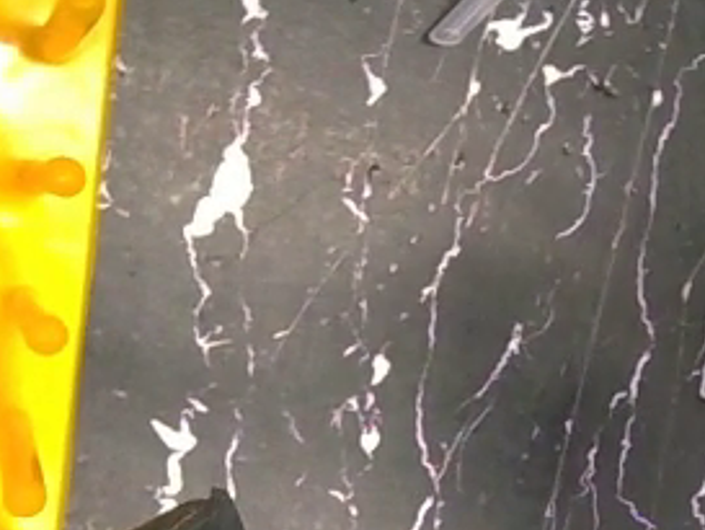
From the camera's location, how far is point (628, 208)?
365 millimetres

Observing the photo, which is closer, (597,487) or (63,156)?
(63,156)

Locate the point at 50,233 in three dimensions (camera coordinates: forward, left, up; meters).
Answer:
(0.300, 0.073, 0.006)

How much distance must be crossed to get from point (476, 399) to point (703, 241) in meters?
0.099

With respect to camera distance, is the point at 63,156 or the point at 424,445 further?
the point at 424,445

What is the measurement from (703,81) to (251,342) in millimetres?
173

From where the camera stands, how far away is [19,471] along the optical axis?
0.300 meters

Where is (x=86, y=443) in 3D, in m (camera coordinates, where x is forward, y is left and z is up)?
(0.320, 0.070, -0.049)

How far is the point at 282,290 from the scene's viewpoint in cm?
33.3

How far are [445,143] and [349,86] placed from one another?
0.108 feet

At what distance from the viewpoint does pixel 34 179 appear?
298 mm

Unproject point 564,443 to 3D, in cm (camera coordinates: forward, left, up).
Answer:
(36.5, -7.1, -5.9)

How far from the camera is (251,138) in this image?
32.8 centimetres

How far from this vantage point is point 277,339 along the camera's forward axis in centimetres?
33.4

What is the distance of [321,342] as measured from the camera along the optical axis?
33.8 centimetres

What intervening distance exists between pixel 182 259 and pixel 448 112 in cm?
8.9

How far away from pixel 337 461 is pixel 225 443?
34 mm

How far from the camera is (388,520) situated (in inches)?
13.73

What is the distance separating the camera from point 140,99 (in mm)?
319

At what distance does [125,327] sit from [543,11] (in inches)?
6.14
